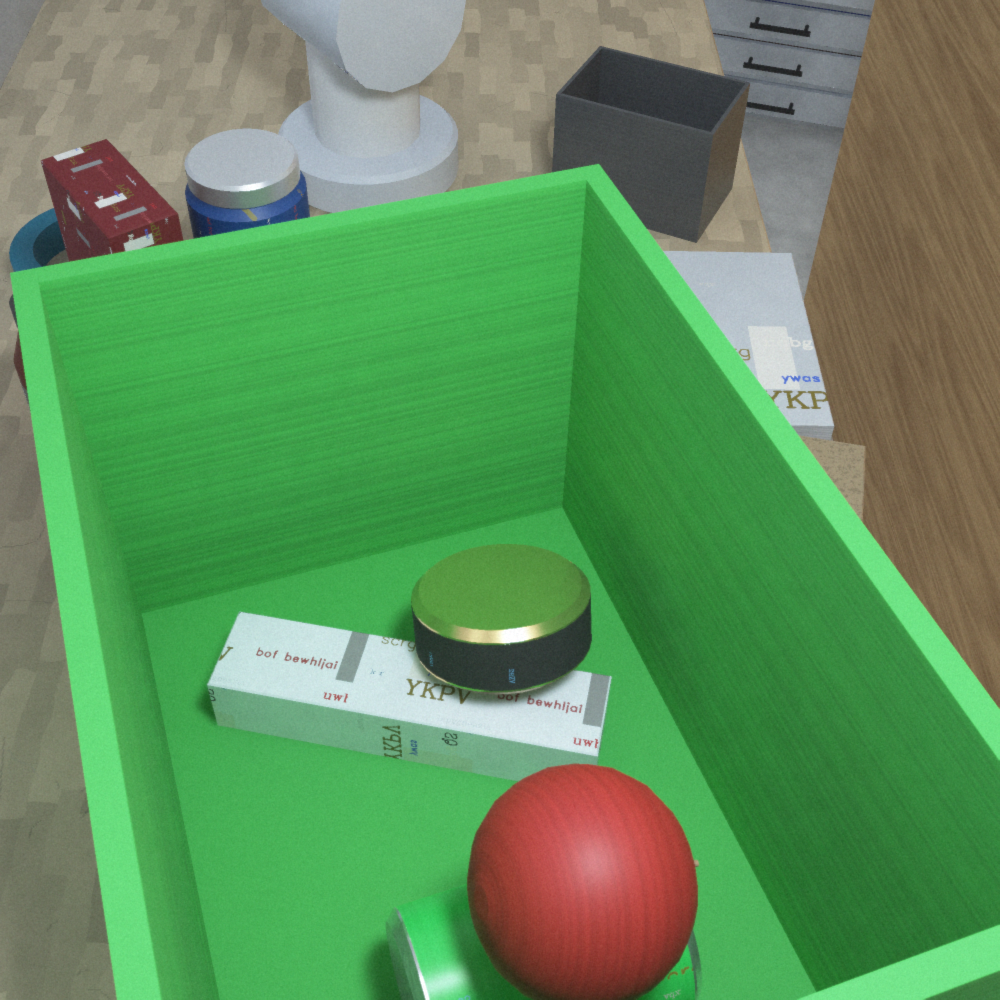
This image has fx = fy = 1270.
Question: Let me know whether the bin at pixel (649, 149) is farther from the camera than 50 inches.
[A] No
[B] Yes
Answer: A

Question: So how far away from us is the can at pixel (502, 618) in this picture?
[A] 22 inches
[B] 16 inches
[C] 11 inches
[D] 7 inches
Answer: A

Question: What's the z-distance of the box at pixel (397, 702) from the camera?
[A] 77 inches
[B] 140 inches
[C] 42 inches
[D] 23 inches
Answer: D

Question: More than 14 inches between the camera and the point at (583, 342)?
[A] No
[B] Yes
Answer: B

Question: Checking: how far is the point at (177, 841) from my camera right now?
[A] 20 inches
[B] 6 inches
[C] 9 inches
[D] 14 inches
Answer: A

